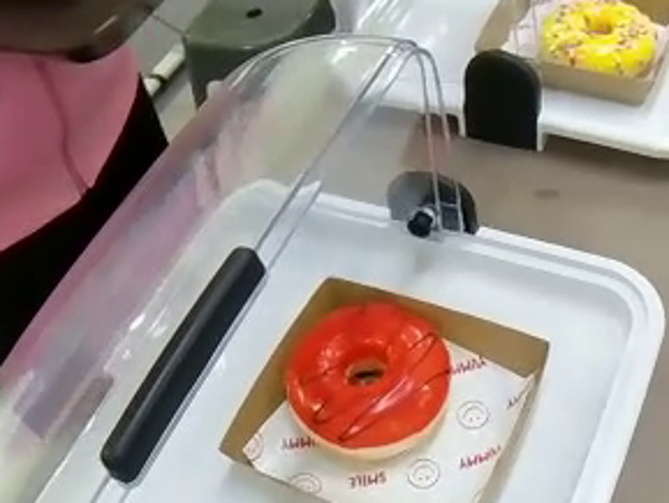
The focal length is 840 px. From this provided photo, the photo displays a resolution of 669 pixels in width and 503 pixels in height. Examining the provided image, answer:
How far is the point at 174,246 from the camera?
32.9 centimetres

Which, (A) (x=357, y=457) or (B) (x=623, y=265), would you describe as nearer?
(A) (x=357, y=457)

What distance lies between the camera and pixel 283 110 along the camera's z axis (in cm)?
37.6

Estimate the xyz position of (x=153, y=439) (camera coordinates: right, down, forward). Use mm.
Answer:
(-59, 60, 264)

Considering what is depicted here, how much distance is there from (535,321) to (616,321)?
0.049m

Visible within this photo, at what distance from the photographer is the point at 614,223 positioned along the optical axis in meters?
0.539

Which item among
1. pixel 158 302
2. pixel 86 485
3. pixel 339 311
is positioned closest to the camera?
pixel 86 485

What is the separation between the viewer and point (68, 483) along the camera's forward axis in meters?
0.262

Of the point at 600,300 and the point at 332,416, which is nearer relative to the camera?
the point at 332,416

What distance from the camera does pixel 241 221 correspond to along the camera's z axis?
33.0cm

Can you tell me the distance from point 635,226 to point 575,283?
82 millimetres

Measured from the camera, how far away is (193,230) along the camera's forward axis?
33.3 centimetres

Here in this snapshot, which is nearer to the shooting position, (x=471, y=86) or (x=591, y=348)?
(x=591, y=348)

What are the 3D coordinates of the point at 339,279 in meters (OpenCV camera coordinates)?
(0.003, 0.016, 0.501)

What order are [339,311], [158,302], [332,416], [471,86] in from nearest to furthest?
1. [158,302]
2. [332,416]
3. [339,311]
4. [471,86]

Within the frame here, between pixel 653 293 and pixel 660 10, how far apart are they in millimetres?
313

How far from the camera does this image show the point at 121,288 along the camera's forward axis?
12.71 inches

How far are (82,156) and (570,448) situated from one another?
495 millimetres

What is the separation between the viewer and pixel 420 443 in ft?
1.482

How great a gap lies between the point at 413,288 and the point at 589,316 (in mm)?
111

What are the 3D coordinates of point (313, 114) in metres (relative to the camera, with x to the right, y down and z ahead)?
(-0.009, -0.061, 0.370)

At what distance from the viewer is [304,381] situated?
17.80 inches

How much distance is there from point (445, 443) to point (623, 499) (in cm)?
10.3
